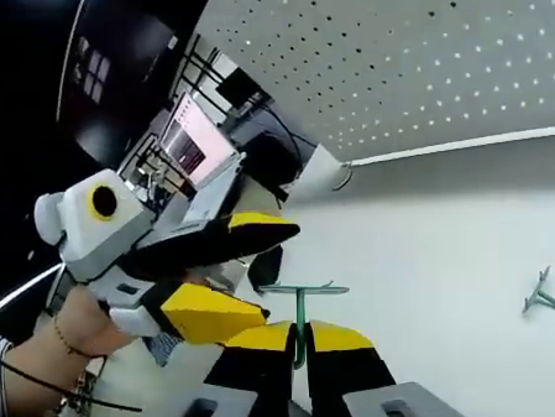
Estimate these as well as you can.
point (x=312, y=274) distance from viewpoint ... 38 cm
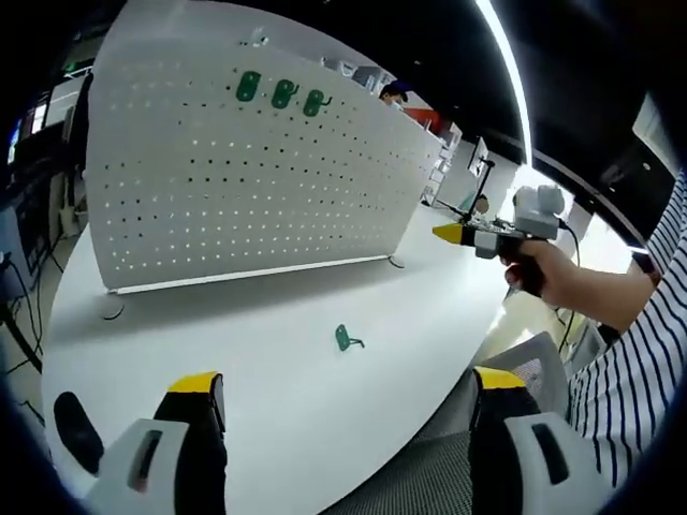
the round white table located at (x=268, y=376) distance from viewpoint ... 25 cm
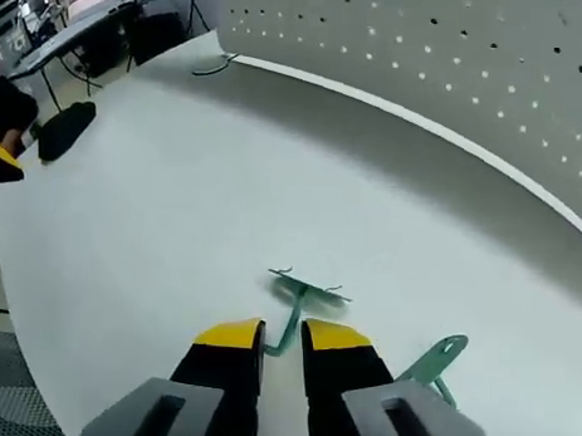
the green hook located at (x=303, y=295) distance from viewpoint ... 14 cm
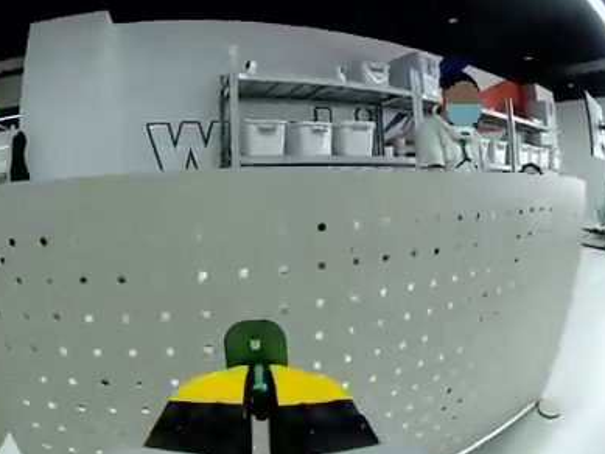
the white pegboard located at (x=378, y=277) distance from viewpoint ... 24 cm
